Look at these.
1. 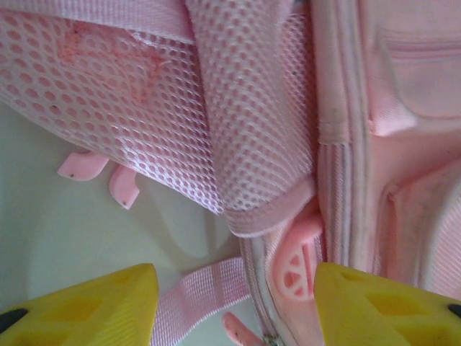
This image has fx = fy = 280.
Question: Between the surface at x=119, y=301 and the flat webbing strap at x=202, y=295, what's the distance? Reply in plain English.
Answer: 7.7 cm

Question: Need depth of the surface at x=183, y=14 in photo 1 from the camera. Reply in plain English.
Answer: Maybe 9.5 cm.

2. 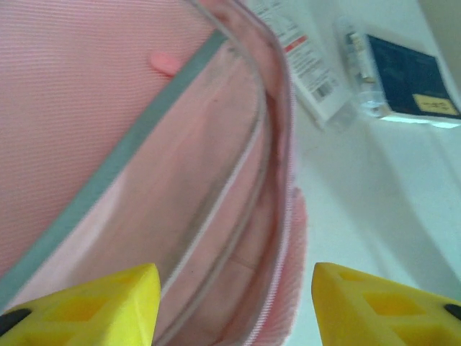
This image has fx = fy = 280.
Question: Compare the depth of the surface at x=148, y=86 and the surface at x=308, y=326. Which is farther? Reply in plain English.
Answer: The surface at x=308, y=326 is the more distant one.

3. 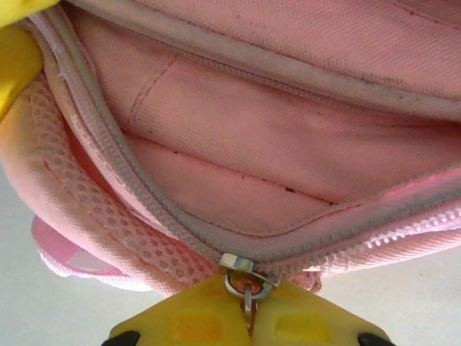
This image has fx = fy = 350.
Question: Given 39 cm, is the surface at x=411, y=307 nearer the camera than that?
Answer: yep

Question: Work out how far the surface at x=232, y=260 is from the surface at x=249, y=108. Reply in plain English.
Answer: Approximately 4.9 cm.

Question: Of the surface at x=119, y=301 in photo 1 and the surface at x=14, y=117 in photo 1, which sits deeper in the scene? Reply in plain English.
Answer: the surface at x=14, y=117 in photo 1

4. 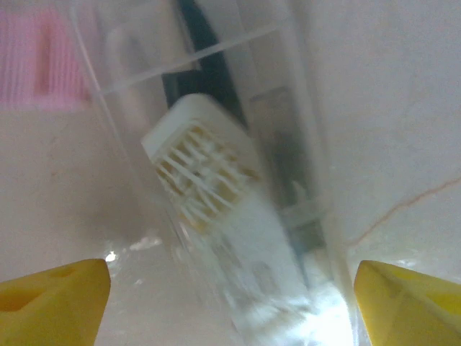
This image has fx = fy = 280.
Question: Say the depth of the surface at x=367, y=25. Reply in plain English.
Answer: Depth: 6.5 cm.

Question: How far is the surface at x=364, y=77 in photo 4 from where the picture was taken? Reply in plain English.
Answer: About 7.0 cm.

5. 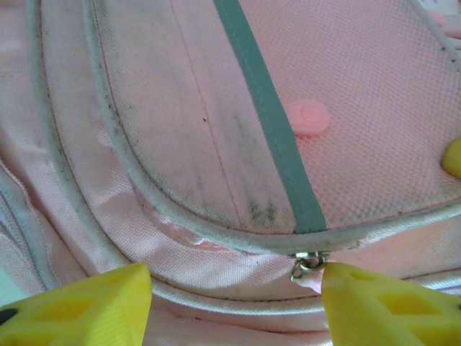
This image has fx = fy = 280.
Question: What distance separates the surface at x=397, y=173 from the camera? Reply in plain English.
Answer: It's 10.1 cm away.

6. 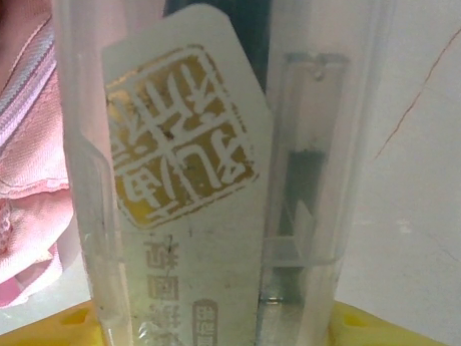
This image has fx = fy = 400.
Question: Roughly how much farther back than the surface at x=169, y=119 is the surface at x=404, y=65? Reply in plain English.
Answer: By about 10.7 cm.

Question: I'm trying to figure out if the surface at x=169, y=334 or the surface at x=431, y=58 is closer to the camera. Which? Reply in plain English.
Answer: The surface at x=169, y=334 is closest.

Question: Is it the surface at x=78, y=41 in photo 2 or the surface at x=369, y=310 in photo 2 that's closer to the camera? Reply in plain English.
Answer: The surface at x=369, y=310 in photo 2 is in front.

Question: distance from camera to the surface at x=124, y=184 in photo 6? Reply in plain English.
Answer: It's 6.7 cm away.

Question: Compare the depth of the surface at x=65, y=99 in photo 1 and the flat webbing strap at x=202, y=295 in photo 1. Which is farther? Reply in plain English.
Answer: The flat webbing strap at x=202, y=295 in photo 1.

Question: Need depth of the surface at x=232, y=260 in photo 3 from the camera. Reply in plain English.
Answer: Approximately 9.7 cm.

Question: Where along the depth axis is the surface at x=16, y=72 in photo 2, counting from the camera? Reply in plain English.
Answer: About 15.0 cm from the camera.

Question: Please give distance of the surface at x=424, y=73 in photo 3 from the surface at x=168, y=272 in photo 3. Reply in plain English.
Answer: I get 9.7 cm.

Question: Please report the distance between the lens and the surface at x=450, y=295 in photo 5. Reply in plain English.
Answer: Around 6.7 cm.

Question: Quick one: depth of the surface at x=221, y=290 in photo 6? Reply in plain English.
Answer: Depth: 7.4 cm.

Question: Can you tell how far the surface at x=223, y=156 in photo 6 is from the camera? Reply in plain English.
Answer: Estimated at 6.5 cm.

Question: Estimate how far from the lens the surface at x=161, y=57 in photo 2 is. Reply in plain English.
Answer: Maybe 19.6 cm.

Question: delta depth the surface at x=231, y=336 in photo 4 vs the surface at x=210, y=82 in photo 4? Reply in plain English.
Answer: The surface at x=231, y=336 in photo 4 is farther by 4.8 cm.

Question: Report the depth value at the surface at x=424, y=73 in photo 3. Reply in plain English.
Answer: Looks like 9.9 cm.

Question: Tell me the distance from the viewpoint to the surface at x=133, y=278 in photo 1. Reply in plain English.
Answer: Depth: 7.9 cm.

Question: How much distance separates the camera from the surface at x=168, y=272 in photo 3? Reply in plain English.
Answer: The surface at x=168, y=272 in photo 3 sits about 10.9 cm away.

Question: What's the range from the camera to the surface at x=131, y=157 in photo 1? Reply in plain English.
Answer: Roughly 9.2 cm from the viewpoint.

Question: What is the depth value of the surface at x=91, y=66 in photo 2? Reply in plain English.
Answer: Approximately 17.3 cm.

